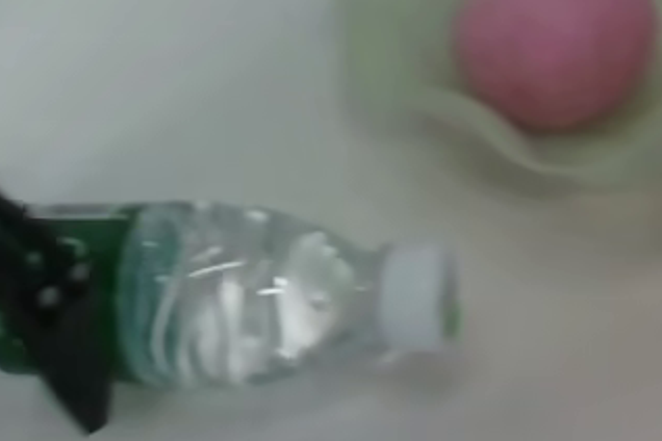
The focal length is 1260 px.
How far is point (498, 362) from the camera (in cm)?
39.1
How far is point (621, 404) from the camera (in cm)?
36.8
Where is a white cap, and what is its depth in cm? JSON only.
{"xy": [417, 308], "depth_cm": 37.0}
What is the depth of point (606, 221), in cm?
41.6
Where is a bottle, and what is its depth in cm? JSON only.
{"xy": [223, 294], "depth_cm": 38.4}
